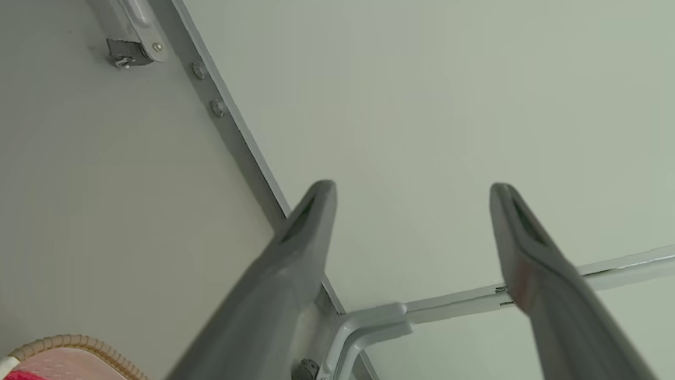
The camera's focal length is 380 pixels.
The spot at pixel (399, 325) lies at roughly 0.964m from the camera.
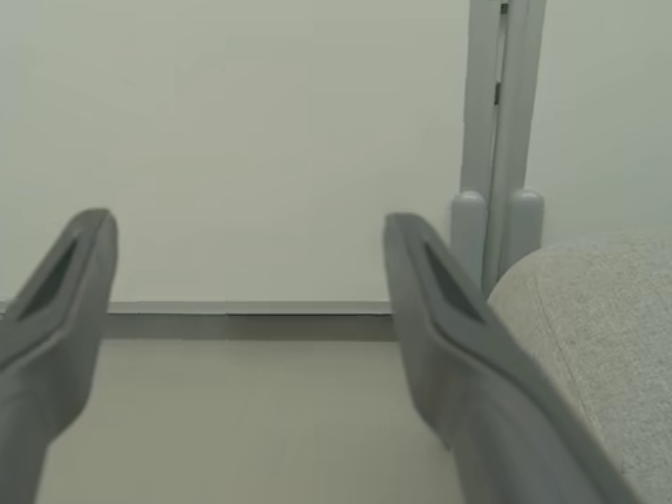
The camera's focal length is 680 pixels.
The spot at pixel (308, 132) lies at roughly 0.793m from the camera.
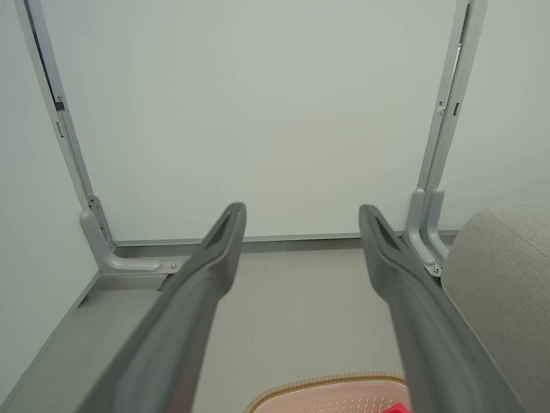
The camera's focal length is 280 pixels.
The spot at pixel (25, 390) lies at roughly 0.590m from the camera.
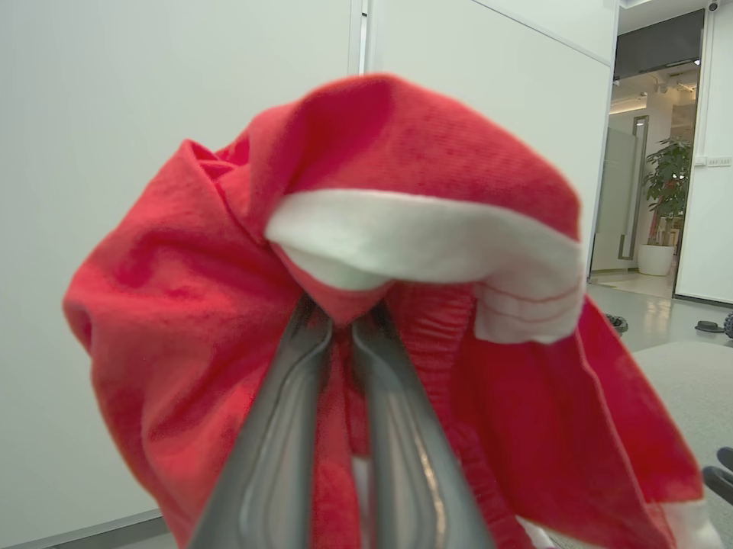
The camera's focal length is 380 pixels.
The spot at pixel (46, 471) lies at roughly 0.576m from the camera.
